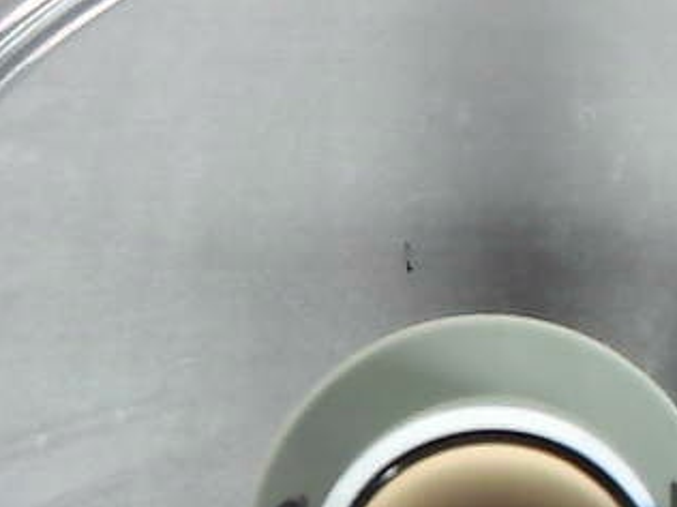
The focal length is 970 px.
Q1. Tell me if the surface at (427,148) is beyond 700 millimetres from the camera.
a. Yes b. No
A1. b.

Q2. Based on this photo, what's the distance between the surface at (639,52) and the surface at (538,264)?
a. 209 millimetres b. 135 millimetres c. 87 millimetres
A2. b.

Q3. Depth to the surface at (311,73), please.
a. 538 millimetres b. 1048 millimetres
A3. a.

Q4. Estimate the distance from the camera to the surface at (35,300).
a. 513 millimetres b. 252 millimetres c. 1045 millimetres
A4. a.

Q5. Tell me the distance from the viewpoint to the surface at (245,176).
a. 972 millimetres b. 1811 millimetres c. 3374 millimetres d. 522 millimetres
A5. d.

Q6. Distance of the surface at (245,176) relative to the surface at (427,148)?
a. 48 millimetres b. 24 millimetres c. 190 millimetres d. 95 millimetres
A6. d.

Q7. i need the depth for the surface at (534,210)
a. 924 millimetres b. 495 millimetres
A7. b.

